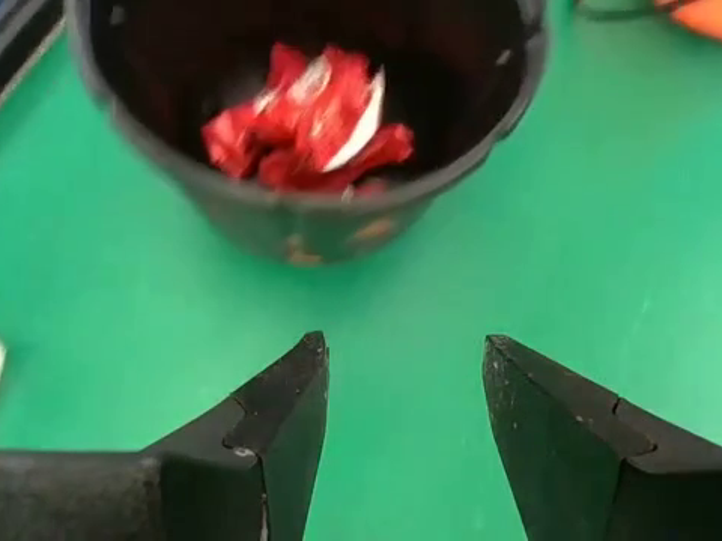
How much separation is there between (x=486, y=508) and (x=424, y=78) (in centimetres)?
24.7

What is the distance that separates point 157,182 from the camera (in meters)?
0.29

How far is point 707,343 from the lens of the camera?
1.026 ft

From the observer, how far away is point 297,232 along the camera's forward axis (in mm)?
192

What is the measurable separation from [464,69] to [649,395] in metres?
0.22

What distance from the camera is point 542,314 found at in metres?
0.30

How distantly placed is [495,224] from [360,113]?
11.3cm

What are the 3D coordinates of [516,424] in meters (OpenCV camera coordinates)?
(0.027, 0.027, 0.086)

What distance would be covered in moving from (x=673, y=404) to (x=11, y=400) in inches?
15.01

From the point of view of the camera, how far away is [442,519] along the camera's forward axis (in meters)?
0.27

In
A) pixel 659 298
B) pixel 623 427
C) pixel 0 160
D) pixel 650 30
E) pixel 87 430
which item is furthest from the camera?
pixel 650 30

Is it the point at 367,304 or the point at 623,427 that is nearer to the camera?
the point at 623,427

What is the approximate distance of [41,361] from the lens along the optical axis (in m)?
0.26

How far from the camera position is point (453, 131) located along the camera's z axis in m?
0.26

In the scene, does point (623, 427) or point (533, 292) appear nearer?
point (623, 427)

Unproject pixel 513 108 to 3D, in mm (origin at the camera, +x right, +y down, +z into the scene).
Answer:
(53, -56, 172)

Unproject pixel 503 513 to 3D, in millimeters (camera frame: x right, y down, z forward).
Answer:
(79, 135, 271)

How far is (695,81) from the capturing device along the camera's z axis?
1.193ft

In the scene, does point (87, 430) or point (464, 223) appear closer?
point (87, 430)

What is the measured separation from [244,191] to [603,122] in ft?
0.96

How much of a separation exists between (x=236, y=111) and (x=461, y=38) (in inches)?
5.12

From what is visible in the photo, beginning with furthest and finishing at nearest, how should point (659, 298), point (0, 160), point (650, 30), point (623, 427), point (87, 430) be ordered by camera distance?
point (650, 30), point (659, 298), point (0, 160), point (87, 430), point (623, 427)

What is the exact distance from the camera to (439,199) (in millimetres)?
314
